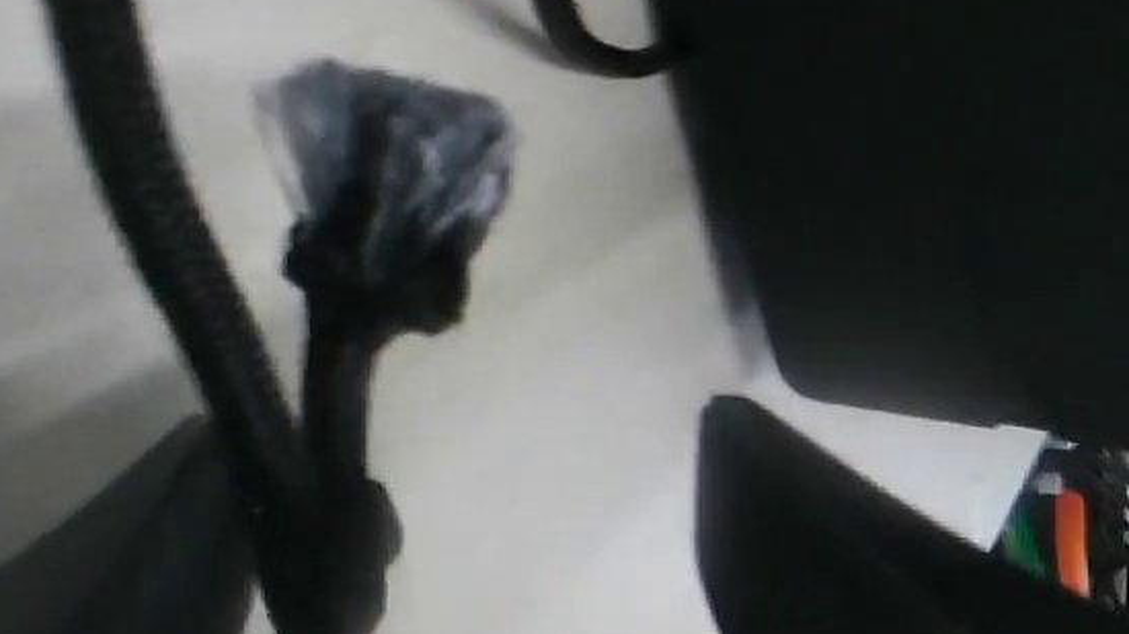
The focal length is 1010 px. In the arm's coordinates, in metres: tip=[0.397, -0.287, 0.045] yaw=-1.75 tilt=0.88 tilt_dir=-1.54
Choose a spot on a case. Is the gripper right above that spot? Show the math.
Case: at (883, 78)
Where the gripper would land: (172, 405)
Error right in the image ≈ 0.151 m
Error up in the image ≈ 0.049 m
Image right, in the arm's axes = (cos(yaw), sin(yaw)) = (cos(-1.75), sin(-1.75)) = (-0.178, -0.984)
Image up, in the arm's axes = (-sin(yaw), cos(yaw)) = (0.984, -0.178)
Move = error right × image right + error up × image up = 0.151 × (-0.178, -0.984) + 0.049 × (0.984, -0.178) = (0.021, -0.157) m
Target = tip + move = (0.397, -0.287) + (0.021, -0.157) = (0.418, -0.444) m
Distance to move = √(0.021² + (-0.157)²) = 0.158 m
Lined up (within 0.02 m)? 0.158 ≥ 0.02, so no
